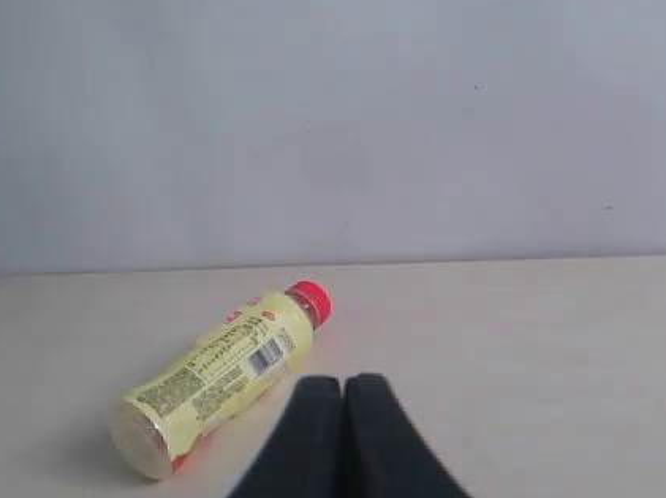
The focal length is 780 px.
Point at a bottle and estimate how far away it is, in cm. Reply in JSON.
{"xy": [227, 377], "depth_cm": 55.9}
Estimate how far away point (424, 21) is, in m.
0.633
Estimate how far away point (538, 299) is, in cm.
63.3
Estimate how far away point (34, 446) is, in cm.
59.9
